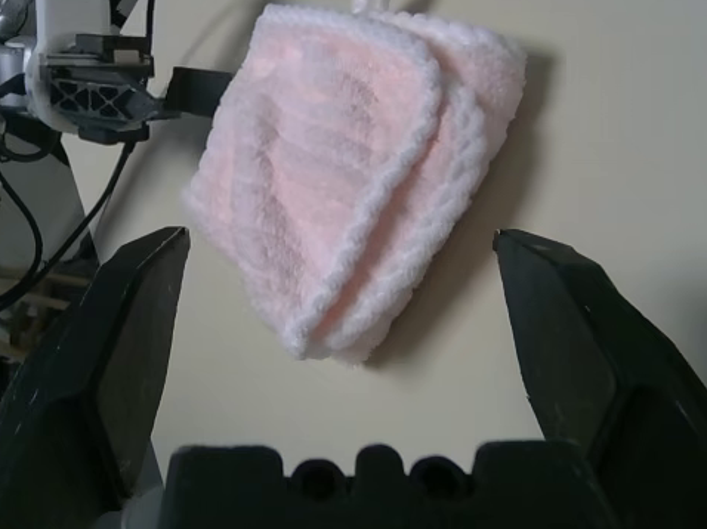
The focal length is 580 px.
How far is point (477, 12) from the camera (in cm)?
23.1
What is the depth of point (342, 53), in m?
0.22
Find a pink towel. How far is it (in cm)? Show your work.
Location: (360, 124)
Edge pixels: (257, 311), (415, 16)
Apparent size = sqrt((415 - 257)^2 + (311 - 16)^2) = 335 px
Physical size ≈ 11.2 cm
Distance from the camera = focal length * physical size / apparent size = 580 * 11.2 / 335 = 19.4 cm
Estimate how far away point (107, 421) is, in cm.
7.8
